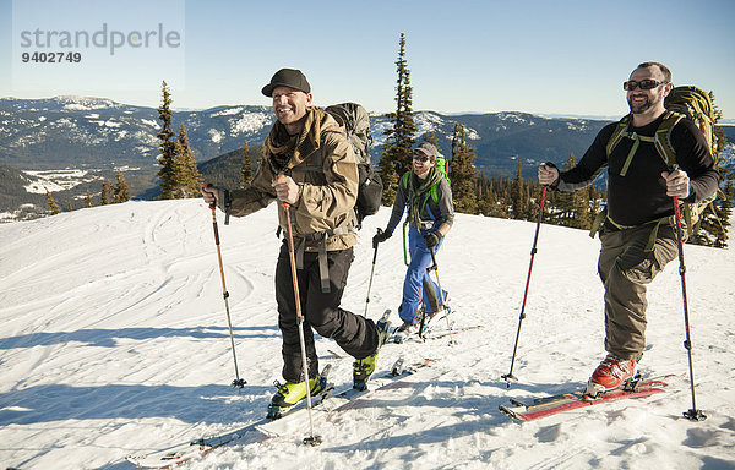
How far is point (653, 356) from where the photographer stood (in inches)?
206

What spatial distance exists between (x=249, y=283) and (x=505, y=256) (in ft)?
27.6

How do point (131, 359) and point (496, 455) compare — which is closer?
point (496, 455)

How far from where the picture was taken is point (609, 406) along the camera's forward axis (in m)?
3.53

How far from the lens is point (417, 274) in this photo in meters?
6.21

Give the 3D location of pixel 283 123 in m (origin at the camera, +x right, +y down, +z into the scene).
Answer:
(-0.74, -0.99, 3.54)

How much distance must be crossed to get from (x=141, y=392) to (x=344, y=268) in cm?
315

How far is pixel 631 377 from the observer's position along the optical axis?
389 centimetres

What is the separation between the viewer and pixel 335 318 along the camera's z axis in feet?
12.3

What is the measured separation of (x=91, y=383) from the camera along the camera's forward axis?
5109mm

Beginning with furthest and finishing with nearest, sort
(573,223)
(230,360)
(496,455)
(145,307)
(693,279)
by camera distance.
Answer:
(573,223)
(693,279)
(145,307)
(230,360)
(496,455)

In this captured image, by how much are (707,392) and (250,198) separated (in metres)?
4.77

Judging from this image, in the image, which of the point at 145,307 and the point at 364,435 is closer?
the point at 364,435

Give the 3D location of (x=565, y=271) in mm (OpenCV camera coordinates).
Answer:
(5904, 1079, 12031)

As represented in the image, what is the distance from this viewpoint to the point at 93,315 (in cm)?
784

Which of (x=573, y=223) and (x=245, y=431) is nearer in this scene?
(x=245, y=431)

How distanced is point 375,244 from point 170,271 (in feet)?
22.4

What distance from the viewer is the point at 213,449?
3.45 m

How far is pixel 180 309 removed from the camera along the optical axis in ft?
26.8

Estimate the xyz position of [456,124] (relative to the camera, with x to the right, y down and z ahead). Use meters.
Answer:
(9.94, -12.41, 45.12)

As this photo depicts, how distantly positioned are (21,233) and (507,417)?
16.9 metres

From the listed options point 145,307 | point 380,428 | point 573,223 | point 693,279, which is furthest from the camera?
point 573,223

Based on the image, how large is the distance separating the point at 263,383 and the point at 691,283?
11841 millimetres
